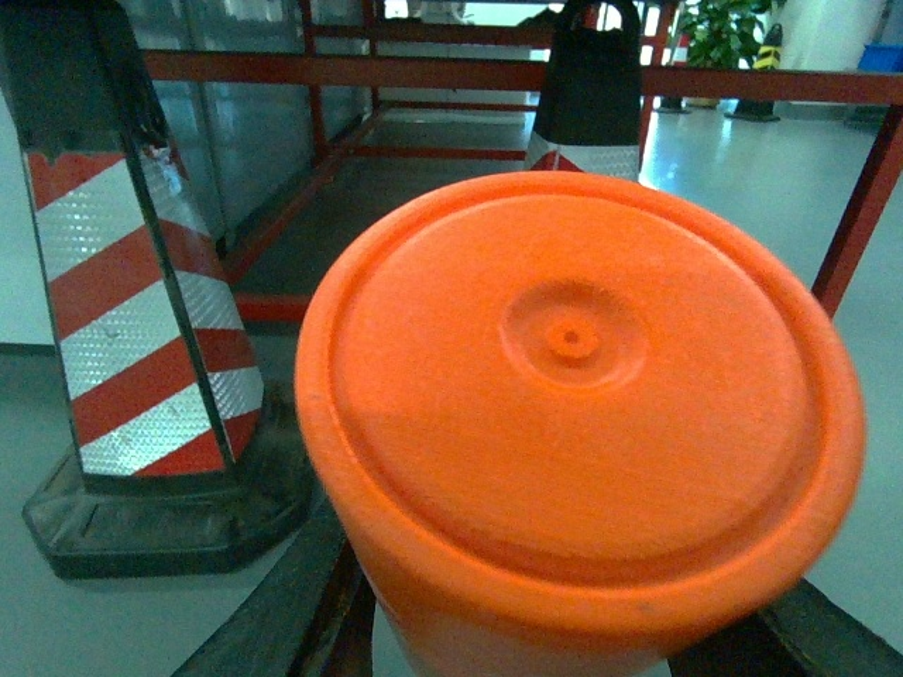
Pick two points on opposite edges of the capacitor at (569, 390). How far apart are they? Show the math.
Actual size ≈ 6.0 cm
Opposite edges: (465, 181), (695, 641)
Size in pixels = √((695 − 465)² + (641 − 181)²) = 514 px
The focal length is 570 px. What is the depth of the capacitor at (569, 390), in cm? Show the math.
Distance from the camera = focal length × actual size / size in pixels = 570 × 6.0 / 514 = 6.7 cm
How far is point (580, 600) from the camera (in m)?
0.06
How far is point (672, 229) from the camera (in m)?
0.06
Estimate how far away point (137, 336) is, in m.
0.65
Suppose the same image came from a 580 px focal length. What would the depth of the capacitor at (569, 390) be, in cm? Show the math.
Distance from the camera = focal length × actual size / size in pixels = 580 × 6.0 / 514 = 6.8 cm
